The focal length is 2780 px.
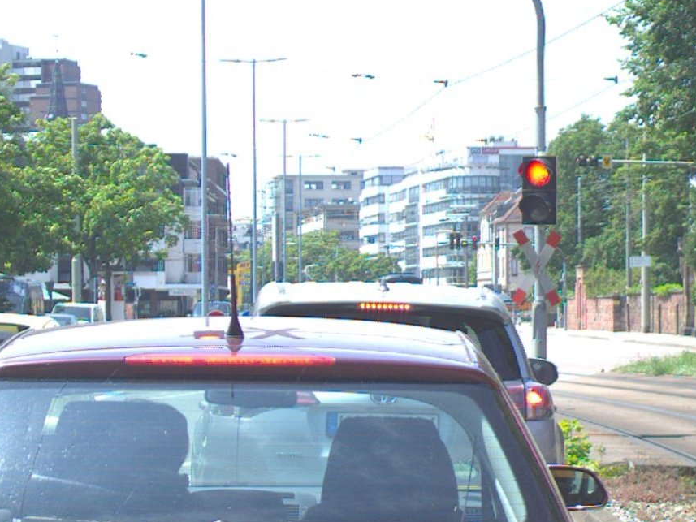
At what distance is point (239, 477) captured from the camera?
5.11 metres

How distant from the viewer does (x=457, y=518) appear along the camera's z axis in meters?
5.56

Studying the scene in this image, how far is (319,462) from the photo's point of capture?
5.23 metres

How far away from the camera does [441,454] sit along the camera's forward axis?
256 inches

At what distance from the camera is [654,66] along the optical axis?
77.9m
